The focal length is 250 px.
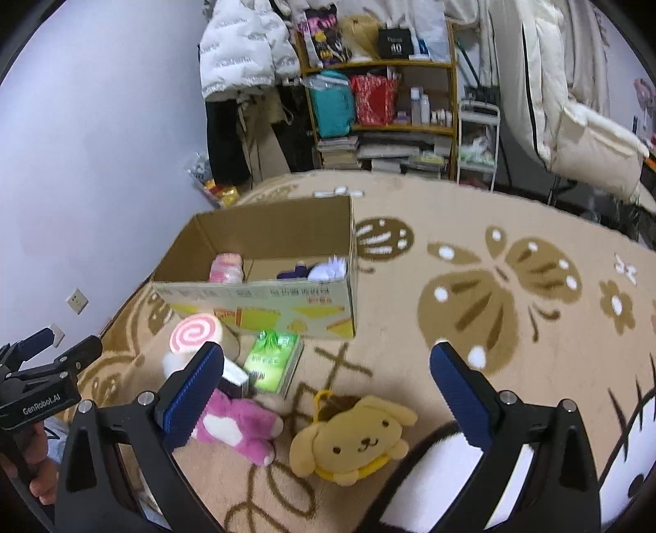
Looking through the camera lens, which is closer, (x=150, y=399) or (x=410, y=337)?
(x=150, y=399)

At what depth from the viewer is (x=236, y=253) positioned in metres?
0.405

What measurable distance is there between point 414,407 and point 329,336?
0.129 metres

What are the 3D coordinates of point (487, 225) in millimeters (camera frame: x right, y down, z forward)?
(304, -89, 404)

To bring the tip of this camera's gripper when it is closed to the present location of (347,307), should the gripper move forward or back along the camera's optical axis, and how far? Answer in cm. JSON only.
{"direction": "forward", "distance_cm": 11.8}

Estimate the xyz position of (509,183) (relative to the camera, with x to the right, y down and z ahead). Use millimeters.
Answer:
(1053, -512, 1118)

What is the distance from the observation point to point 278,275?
1.161ft

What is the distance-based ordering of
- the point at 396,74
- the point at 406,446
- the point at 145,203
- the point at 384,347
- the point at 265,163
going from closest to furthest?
the point at 406,446, the point at 384,347, the point at 396,74, the point at 145,203, the point at 265,163

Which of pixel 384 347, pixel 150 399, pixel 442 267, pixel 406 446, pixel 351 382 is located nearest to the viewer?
pixel 150 399

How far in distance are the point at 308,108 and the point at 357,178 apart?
2.560 feet

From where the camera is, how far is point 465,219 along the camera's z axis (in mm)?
424

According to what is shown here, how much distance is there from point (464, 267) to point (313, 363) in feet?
0.837

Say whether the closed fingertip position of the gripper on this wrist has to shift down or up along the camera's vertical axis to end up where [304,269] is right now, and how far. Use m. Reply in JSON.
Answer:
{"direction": "up", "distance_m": 0.040}

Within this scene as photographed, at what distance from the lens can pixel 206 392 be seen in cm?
8.1

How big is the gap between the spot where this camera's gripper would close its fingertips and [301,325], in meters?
0.156

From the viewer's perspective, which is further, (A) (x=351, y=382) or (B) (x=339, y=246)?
(B) (x=339, y=246)

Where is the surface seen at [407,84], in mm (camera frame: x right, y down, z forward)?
(401, -942, 964)

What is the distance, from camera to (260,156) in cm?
114.8

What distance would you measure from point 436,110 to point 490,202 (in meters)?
0.882

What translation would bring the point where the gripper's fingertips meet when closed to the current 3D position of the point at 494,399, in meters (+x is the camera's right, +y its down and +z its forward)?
(0.053, 0.005, -0.068)

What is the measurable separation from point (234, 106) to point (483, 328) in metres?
1.219

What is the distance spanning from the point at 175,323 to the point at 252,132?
3.405ft

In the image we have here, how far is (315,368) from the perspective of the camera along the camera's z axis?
0.275m

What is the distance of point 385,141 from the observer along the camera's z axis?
1.107 metres

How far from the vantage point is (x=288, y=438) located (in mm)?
216

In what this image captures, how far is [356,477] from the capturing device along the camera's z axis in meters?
0.159

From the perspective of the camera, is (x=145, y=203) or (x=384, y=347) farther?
(x=145, y=203)
